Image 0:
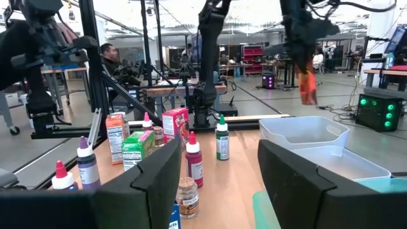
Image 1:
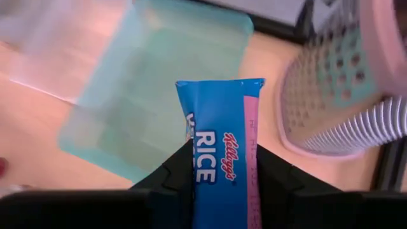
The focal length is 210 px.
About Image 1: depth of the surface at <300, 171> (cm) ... 7.0
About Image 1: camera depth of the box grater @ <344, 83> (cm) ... 17.0
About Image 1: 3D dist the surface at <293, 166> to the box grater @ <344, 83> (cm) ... 13.5
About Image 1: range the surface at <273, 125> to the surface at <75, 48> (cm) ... 37.6
